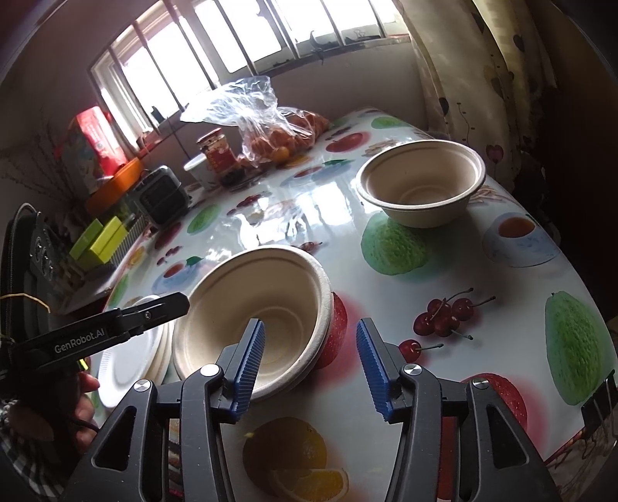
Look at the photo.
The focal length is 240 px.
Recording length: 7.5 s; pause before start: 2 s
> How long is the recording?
The recording is 7.5 s long.
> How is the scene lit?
Bright daylight comes through the window and reflects off the tabletop, while the edges of the room stay dim.
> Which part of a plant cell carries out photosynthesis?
The chloroplast
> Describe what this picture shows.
A two-jawed gripper reaches over a table with a shiny printed cover, where two beige bowls sit among other household items near a barred window.
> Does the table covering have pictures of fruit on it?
Yes, it does.
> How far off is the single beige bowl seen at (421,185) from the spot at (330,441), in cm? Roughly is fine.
26 centimetres
